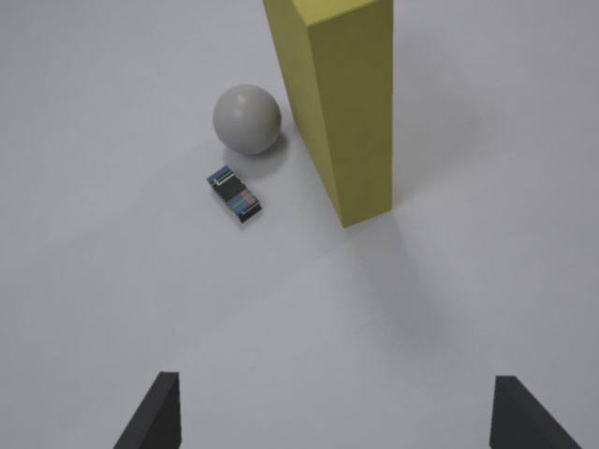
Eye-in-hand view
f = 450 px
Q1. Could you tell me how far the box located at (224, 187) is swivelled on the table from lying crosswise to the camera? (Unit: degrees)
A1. 52

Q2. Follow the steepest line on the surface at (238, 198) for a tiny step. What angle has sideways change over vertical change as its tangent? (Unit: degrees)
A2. 90

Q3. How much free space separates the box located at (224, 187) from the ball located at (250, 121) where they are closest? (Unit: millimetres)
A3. 15

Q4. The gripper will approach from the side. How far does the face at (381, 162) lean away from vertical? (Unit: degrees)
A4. 0

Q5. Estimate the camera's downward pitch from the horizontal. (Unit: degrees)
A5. 58

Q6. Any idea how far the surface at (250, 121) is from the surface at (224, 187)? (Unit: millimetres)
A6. 66

